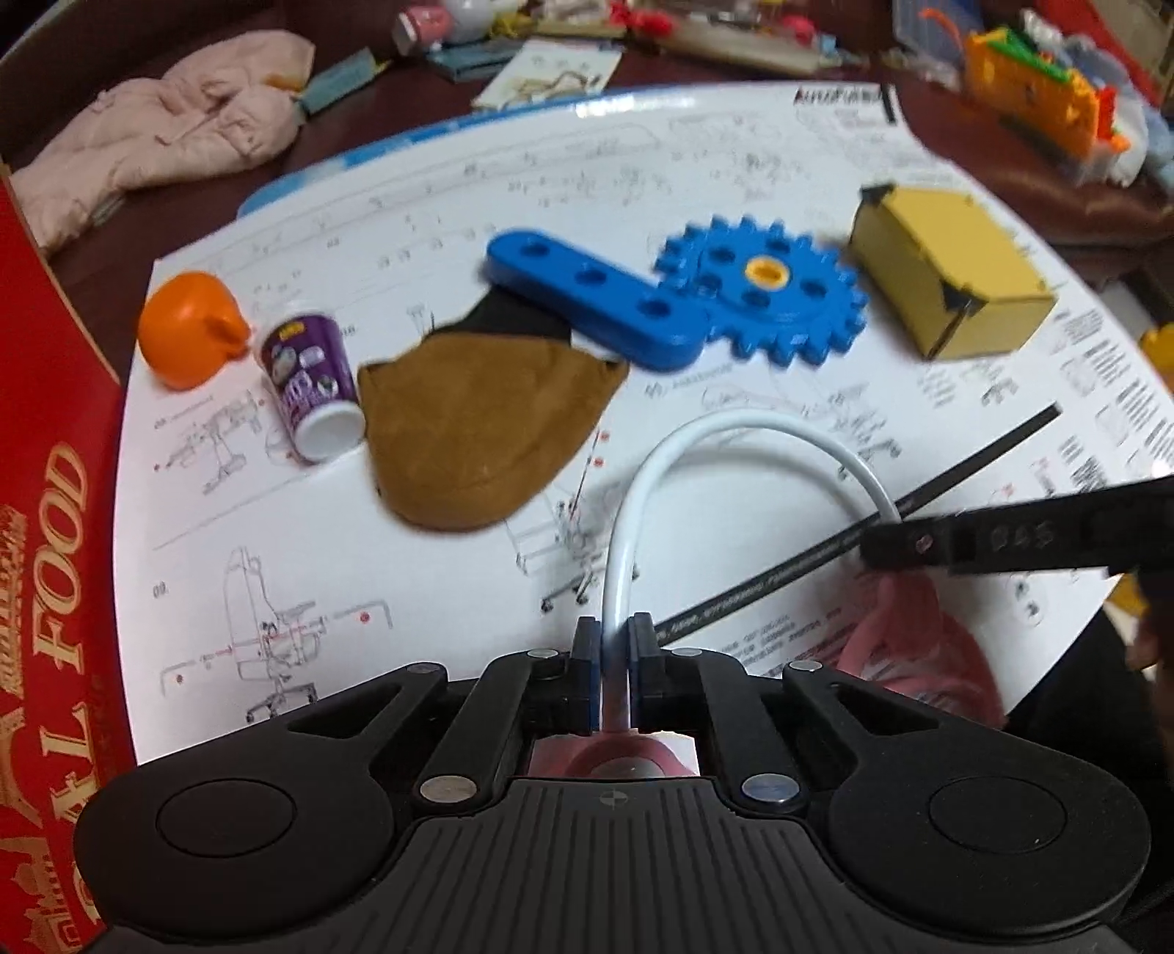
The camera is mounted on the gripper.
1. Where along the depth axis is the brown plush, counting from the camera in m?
0.210
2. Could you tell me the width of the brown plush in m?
0.102
